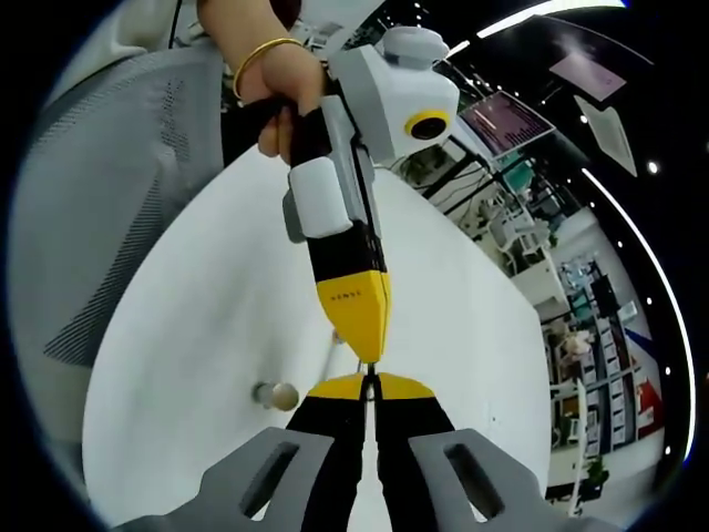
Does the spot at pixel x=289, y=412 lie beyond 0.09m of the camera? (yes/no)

yes

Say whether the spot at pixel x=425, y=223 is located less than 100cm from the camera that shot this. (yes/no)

yes

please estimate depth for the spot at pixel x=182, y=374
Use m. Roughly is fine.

It's 0.13m away.

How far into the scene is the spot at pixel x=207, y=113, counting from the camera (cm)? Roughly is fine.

Its depth is about 17cm.

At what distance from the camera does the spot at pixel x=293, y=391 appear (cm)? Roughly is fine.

I'd say 13cm.

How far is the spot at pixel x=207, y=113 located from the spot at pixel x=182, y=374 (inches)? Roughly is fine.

Looks like 10in.

